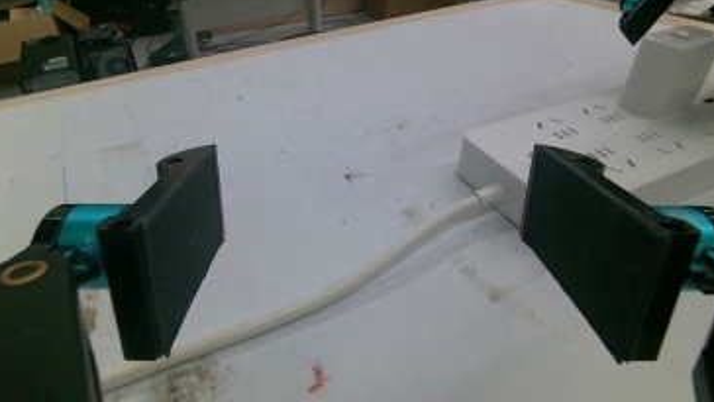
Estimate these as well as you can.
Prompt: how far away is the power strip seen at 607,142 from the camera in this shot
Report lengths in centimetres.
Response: 25.7 centimetres

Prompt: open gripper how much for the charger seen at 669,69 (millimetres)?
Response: 47 millimetres

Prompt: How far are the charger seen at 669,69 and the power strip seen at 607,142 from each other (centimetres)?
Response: 6.3 centimetres

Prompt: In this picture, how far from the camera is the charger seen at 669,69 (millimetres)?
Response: 263 millimetres

